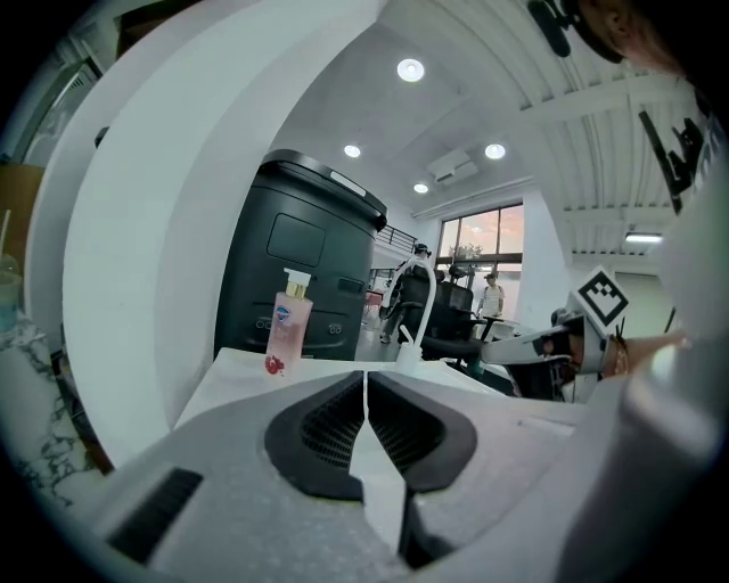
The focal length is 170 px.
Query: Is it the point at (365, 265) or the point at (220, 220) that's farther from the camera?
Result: The point at (365, 265).
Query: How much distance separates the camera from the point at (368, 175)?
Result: 5419 mm.
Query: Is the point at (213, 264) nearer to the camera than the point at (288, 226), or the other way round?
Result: The point at (213, 264).
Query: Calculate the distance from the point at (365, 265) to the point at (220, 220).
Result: 484 mm.
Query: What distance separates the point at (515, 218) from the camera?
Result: 4069 mm.
